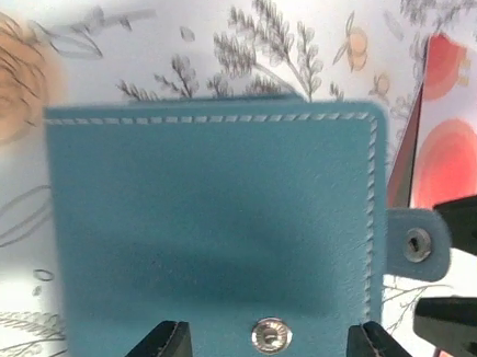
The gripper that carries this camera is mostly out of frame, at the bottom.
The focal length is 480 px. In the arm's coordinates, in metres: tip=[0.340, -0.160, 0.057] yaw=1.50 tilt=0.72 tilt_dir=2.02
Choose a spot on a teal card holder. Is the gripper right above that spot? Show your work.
Teal card holder: pixel (224, 229)
Going straight down, the gripper lands at: (236, 326)
Offset right in the picture ~ -0.002 m
Offset up in the picture ~ 0.022 m
Picture right, in the arm's axes = (cos(yaw), sin(yaw)) = (cos(1.50), sin(1.50)) = (0.071, 0.997)
Picture up, in the arm's axes = (-sin(yaw), cos(yaw)) = (-0.997, 0.071)
Move = offset right * picture right + offset up * picture up = -0.002 * (0.071, 0.997) + 0.022 * (-0.997, 0.071) = (-0.022, 0.000) m
Target = tip + move = (0.340, -0.160) + (-0.022, 0.000) = (0.318, -0.160) m
Length of the move = sqrt((-0.022)**2 + 0.000**2) = 0.022 m
Lined up (within 0.02 m)? 0.022 >= 0.02, so no
